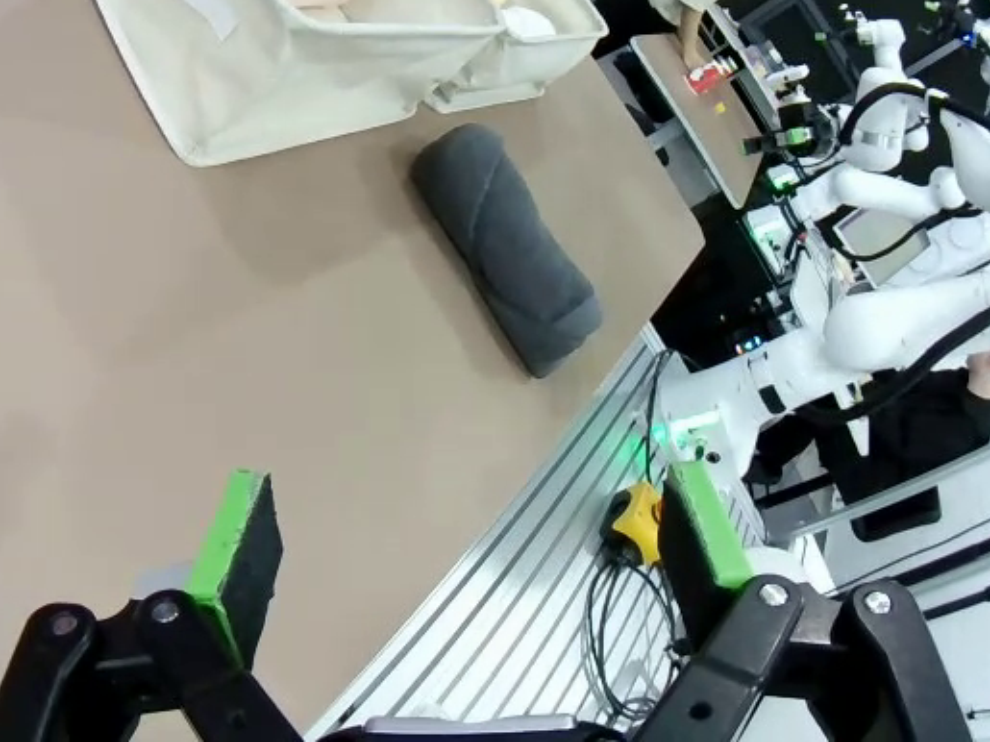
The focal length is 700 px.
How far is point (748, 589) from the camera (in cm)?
9.6
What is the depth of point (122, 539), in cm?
30.1
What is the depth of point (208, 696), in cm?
7.9
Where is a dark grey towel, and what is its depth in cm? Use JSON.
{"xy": [541, 298], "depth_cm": 56.3}
